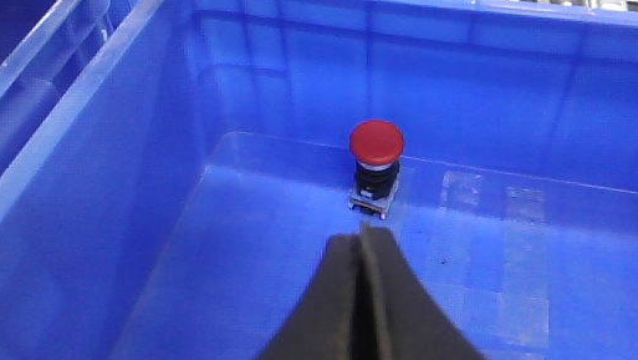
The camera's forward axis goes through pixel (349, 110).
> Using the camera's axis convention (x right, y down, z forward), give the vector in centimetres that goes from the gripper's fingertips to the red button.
(1.6, -1.1, 31.0)
